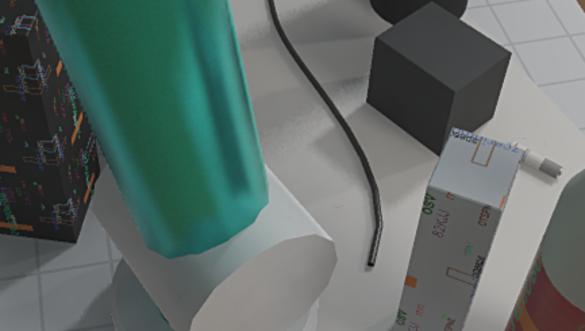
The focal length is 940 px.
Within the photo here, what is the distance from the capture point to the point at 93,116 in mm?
431

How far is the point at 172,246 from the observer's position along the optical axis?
0.513m

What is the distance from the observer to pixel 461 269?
1.763ft

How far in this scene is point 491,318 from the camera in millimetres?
659

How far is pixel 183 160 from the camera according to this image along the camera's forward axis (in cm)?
44.5

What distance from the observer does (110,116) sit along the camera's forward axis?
16.46 inches

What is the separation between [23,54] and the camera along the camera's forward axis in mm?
539
